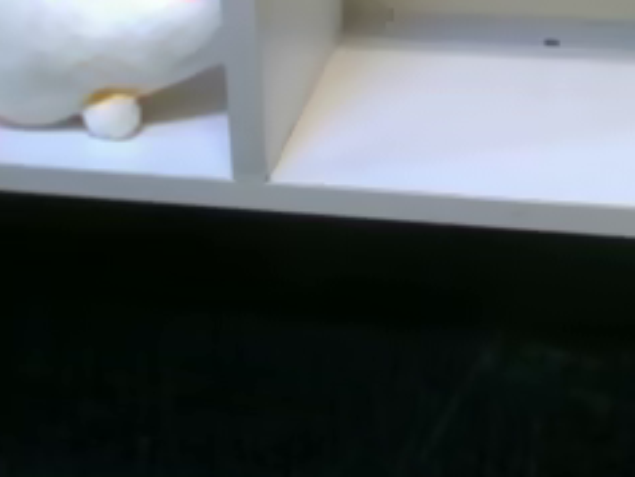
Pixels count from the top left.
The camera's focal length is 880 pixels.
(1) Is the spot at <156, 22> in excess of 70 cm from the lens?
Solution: No.
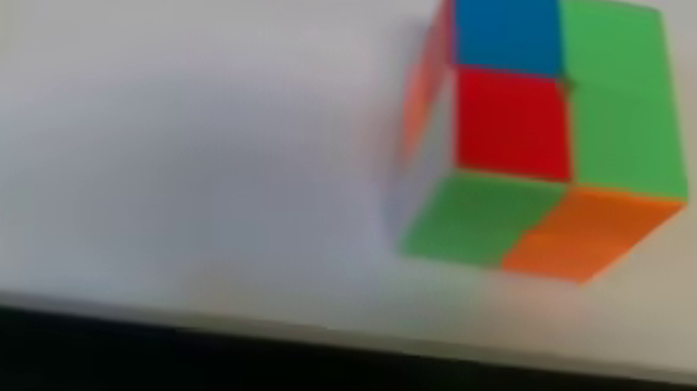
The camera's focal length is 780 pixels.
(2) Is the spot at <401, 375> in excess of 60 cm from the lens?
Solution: No.
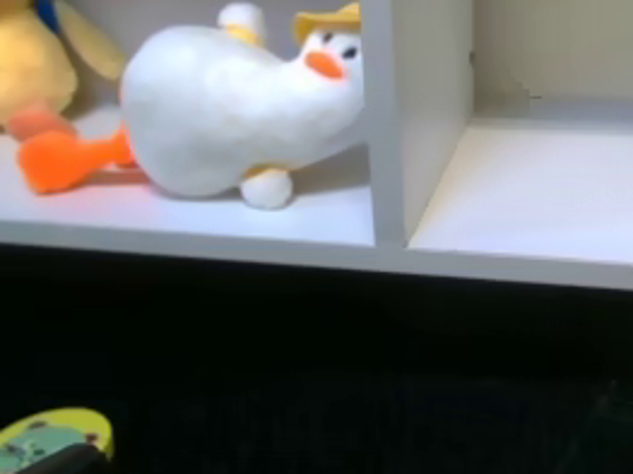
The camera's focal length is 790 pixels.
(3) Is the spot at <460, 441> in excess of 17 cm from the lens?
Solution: Yes.
